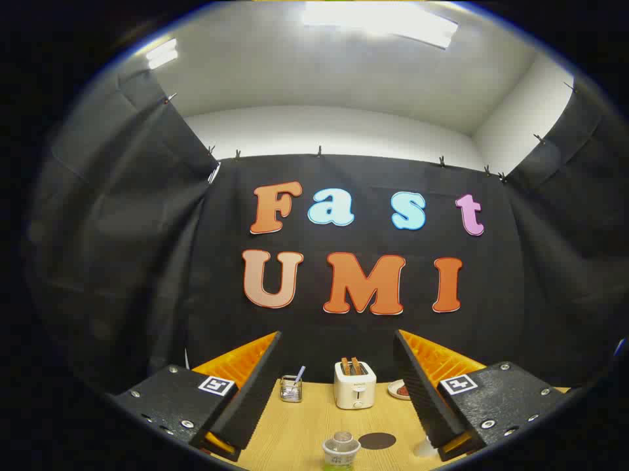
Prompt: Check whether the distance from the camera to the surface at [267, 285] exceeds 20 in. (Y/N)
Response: Y.

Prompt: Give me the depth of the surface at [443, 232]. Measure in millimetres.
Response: 940

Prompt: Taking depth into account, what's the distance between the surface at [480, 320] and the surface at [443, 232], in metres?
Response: 0.558

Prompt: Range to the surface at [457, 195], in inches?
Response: 41.3

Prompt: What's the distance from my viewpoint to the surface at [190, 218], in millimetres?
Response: 1049

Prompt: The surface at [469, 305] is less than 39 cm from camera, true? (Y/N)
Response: N.

